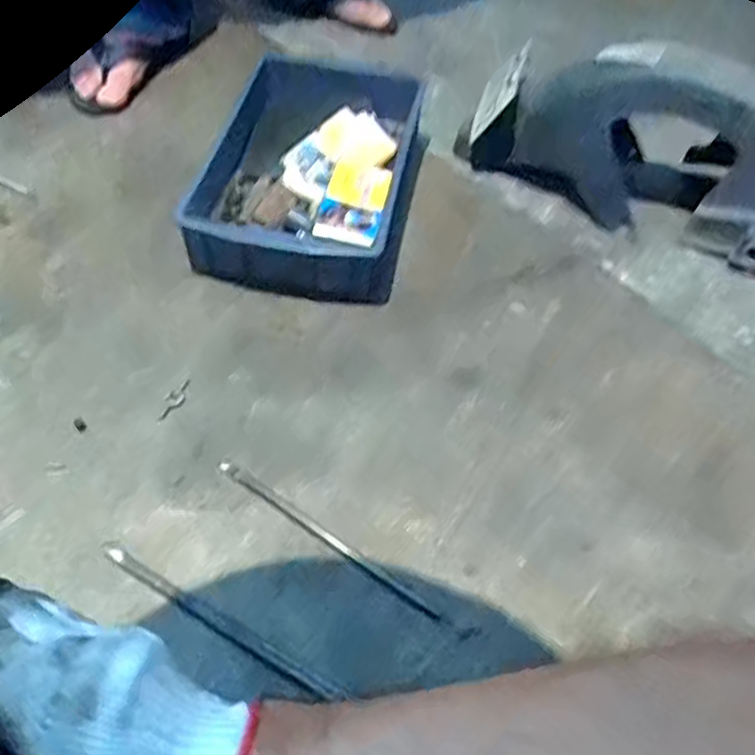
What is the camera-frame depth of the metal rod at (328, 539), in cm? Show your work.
Opposite edges: (220, 462), (441, 618)
True size across the line of sight ≈ 24.6 cm
Size in the image = √((441 - 220)² + (618 - 462)²) = 271 px
Focal length ≈ 710 px
Distance from the camera = focal length · true size / size in the image = 710 · 24.6 / 271 = 64.5 cm
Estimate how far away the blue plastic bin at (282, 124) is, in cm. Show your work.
Opposite edges: (330, 64), (274, 293)
True size across the line of sight ≈ 29.9 cm
Size in the image = √((330 - 274)² + (293 - 64)²) = 236 px
Distance from the camera = focal length · true size / size in the image = 710 · 29.9 / 236 = 90.0 cm
